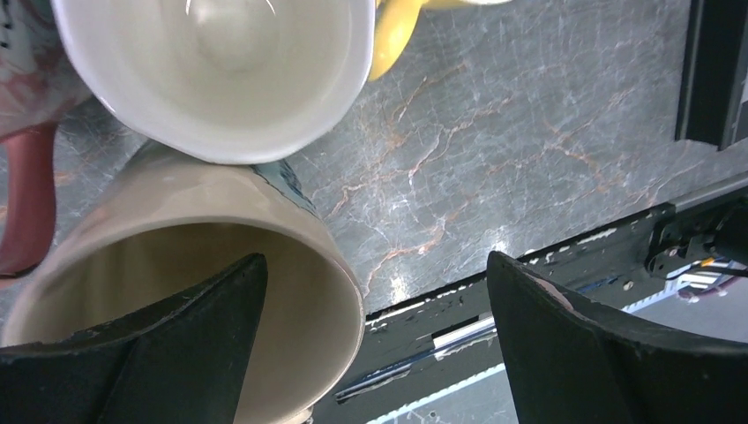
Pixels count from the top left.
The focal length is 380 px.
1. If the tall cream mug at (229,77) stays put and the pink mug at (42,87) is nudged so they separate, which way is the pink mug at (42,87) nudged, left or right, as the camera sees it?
Left.
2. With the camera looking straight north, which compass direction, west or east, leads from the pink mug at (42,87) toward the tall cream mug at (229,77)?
East.
